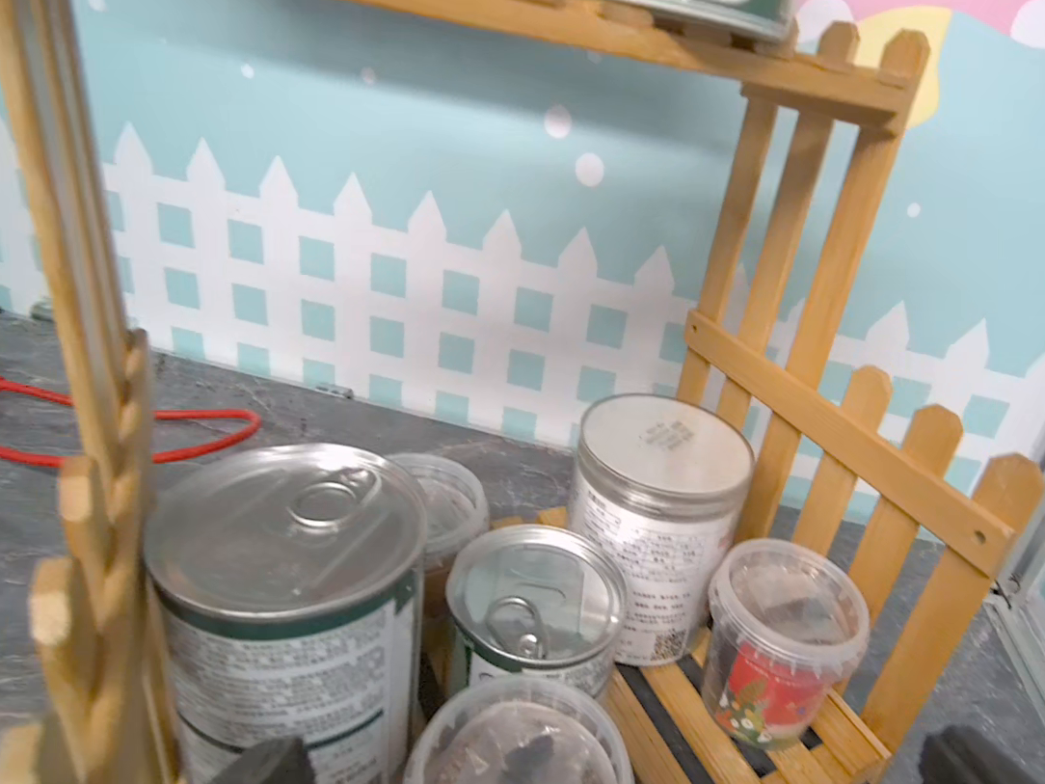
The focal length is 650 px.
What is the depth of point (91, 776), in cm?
11.8
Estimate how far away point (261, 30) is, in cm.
46.7
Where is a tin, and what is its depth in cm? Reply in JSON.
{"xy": [534, 583], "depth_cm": 28.1}
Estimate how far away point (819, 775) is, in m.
0.30
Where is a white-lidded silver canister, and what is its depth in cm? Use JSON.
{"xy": [662, 463], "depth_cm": 30.3}
